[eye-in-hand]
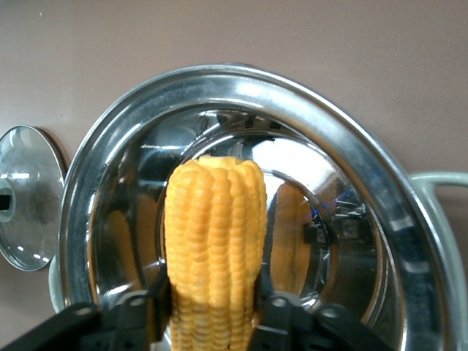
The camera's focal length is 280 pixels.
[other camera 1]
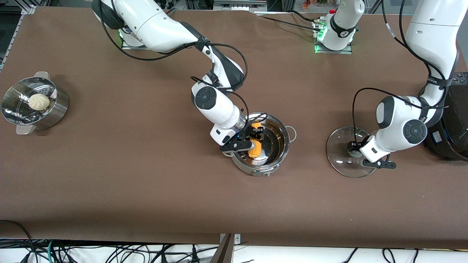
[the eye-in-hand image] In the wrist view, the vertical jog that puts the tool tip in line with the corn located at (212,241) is 1.4 in up.
